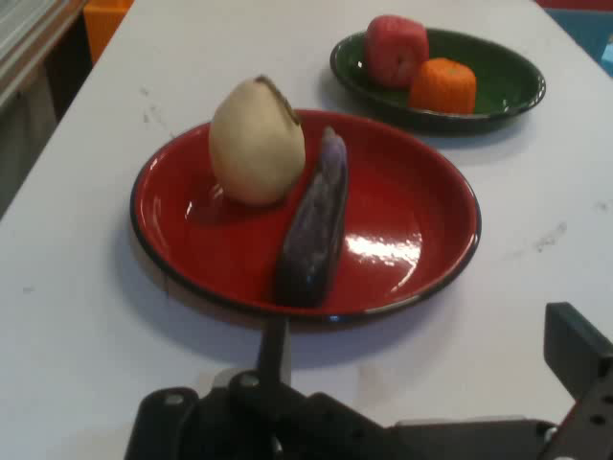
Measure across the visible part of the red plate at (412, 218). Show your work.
True span ≈ 23.5 cm
Edge pixels: (132, 194), (479, 233)
Apparent span = √((479 - 132)² + (233 - 194)²) = 349 px
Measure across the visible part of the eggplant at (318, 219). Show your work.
True span ≈ 3.3 cm
Edge pixels: (296, 213), (343, 227)
Apparent span = √((343 - 296)² + (227 - 213)²) = 49 px
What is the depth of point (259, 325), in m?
0.356
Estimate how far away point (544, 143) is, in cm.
56.3
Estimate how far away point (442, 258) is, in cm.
39.9
